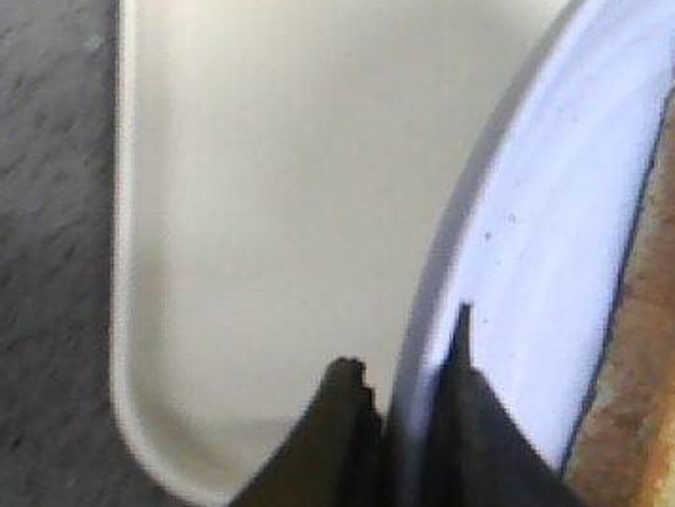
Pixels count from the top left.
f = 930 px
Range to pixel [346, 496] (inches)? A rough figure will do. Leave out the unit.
4
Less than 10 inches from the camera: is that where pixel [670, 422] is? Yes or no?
Yes.
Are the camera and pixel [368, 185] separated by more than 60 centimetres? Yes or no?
No.
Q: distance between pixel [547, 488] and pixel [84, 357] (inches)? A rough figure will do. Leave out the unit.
6
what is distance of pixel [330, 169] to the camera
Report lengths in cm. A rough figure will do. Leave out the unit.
28
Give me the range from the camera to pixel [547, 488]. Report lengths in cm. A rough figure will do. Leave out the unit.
9
